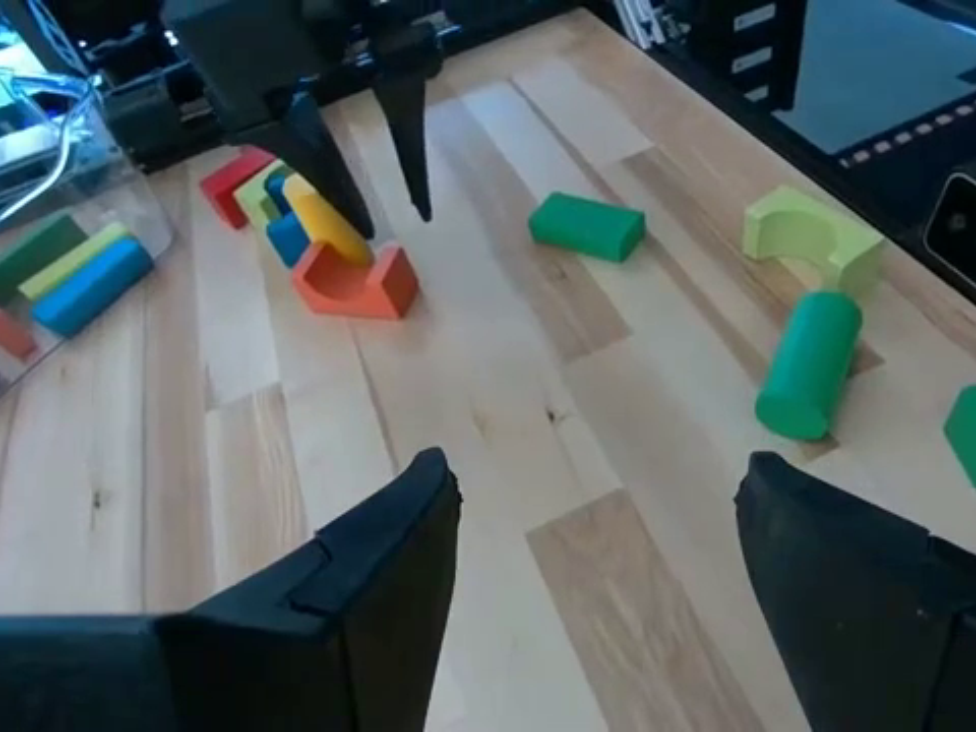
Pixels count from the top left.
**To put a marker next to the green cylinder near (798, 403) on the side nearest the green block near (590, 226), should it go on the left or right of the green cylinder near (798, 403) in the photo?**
Left

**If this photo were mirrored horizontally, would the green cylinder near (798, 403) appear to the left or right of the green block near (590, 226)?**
Left

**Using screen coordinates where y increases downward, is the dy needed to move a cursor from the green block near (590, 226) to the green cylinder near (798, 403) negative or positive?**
Positive

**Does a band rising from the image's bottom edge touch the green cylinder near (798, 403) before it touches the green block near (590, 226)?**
Yes

